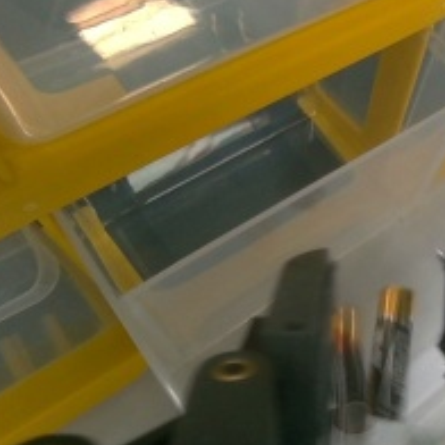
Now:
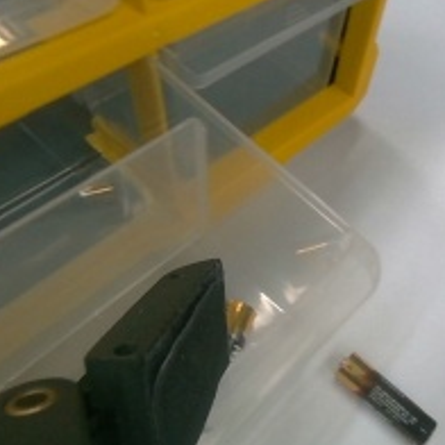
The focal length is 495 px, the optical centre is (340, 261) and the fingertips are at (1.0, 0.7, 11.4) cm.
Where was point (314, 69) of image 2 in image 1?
out of view
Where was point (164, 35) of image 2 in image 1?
out of view
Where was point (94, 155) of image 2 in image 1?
[304, 120]
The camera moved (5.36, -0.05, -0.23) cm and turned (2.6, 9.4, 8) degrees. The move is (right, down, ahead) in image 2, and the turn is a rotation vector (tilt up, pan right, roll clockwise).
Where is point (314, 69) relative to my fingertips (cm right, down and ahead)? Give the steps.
Same point in image 1: out of view, so can't triangulate
Estimated depth ≈ 25.8 cm
Right of the camera = (x − centre x) × depth ÷ focal length = (314 − 340) × 25.8 ÷ 495 = -1.4 cm
Down from the camera = (y − centre y) × depth ÷ focal length = (69 − 261) × 25.8 ÷ 495 = -10.0 cm
Offset = (right, down, depth) − fingertips = (-1.4, -10.0, 25.8) − (1.0, 0.7, 11.4) = (-2.4, -10.7, 14.4) cm
Between the fingers? no
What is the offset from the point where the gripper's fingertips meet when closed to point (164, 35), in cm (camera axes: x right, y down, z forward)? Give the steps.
Same point in image 1: out of view, so can't triangulate
Estimated depth ≈ 15.4 cm
Right of the camera = (x − centre x) × depth ÷ focal length = (164 − 340) × 15.4 ÷ 495 = -5.5 cm
Down from the camera = (y − centre y) × depth ÷ focal length = (35 − 261) × 15.4 ÷ 495 = -7.0 cm
Offset = (right, down, depth) − fingertips = (-5.5, -7.0, 15.4) − (1.0, 0.7, 11.4) = (-6.5, -7.7, 4.0) cm
Between the fingers? no
